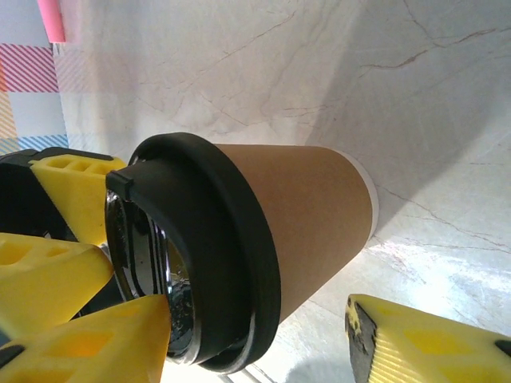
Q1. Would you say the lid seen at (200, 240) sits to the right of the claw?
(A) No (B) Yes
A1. (A)

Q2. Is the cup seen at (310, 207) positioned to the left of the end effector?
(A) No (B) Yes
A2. (A)

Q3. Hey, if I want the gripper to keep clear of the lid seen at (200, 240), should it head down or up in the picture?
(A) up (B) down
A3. (B)

